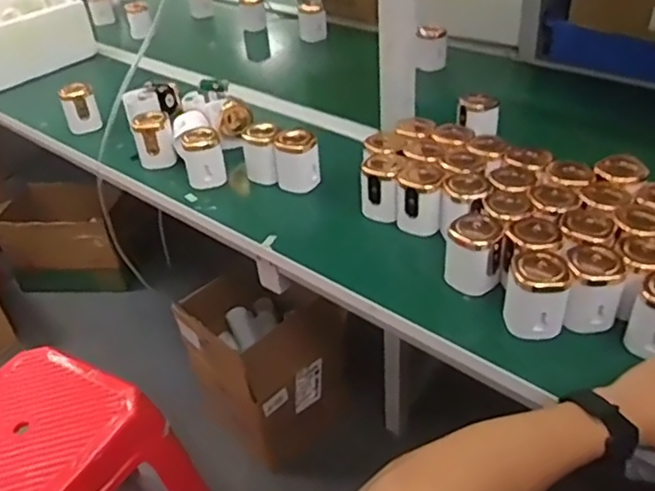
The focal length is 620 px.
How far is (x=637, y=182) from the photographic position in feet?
2.322

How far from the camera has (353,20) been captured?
140.4 cm

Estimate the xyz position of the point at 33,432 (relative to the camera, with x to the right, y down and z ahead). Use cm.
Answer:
(-43.3, 27.5, 91.3)

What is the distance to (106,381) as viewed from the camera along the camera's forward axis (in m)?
0.982

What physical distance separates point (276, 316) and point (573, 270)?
91.0 cm

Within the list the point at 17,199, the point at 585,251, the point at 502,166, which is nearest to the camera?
the point at 585,251

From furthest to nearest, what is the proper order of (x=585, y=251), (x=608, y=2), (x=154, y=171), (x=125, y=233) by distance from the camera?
(x=125, y=233) → (x=608, y=2) → (x=154, y=171) → (x=585, y=251)

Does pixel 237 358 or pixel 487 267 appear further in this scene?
pixel 237 358

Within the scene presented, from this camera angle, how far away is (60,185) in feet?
6.546

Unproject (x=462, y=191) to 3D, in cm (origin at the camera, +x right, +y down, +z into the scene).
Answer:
(15.6, -6.2, 71.9)

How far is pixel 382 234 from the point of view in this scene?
0.829 metres

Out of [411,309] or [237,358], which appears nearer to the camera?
[411,309]

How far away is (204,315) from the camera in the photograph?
1304mm

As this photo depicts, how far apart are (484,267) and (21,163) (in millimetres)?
1726

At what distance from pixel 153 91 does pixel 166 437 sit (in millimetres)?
558

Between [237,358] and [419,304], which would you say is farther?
[237,358]

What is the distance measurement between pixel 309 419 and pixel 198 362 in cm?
26.3

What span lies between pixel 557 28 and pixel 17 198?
162.0 centimetres

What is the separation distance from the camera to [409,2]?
0.833 metres

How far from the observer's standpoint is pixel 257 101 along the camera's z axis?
1.087m

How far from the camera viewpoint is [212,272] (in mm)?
1562

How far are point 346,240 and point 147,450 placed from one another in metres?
0.455

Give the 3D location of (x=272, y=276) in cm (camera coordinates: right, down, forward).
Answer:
(-7.3, 4.2, 83.4)
